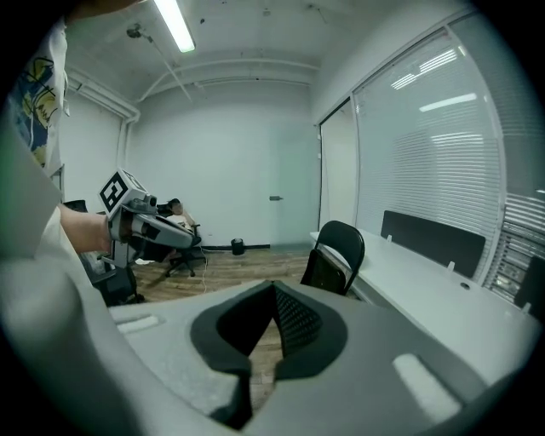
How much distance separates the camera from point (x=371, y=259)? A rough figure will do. About 0.7 metres
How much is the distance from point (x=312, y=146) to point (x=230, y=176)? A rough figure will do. About 1.5 metres
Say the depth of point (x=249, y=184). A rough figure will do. About 2.2 metres
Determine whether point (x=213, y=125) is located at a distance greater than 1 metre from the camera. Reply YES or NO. YES
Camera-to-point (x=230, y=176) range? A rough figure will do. About 2.1 metres
